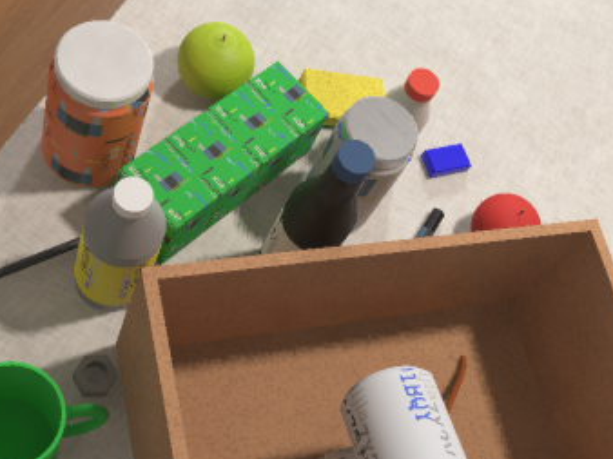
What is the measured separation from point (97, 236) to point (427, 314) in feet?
1.140

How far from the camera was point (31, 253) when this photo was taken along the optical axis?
0.933 metres

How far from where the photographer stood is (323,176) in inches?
32.33

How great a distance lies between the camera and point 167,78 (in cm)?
105.0

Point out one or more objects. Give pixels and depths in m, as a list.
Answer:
- bottle (323, 204): 0.832 m

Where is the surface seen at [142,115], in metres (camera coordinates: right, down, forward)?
(-0.143, -0.099, 0.899)

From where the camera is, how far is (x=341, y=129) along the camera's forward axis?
3.005ft

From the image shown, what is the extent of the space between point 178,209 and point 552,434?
411mm

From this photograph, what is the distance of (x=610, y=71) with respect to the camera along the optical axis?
1.220m

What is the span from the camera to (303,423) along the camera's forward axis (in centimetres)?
93.1

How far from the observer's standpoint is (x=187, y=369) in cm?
92.4

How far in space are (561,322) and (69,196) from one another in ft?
1.534

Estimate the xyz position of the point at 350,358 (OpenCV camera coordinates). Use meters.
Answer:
(0.041, 0.119, 0.970)

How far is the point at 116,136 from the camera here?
89.6 cm
